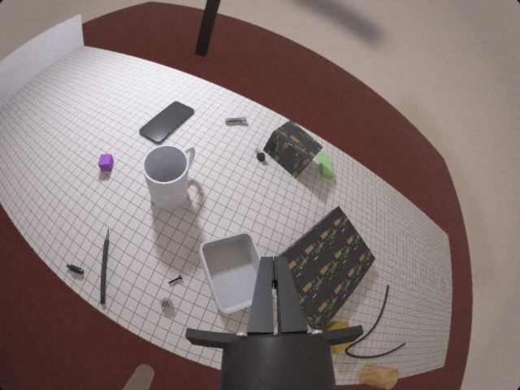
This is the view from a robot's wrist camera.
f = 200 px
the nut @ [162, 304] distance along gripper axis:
3.1 centimetres
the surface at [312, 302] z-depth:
31.2 centimetres
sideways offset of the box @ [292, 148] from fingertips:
5.6 centimetres to the right
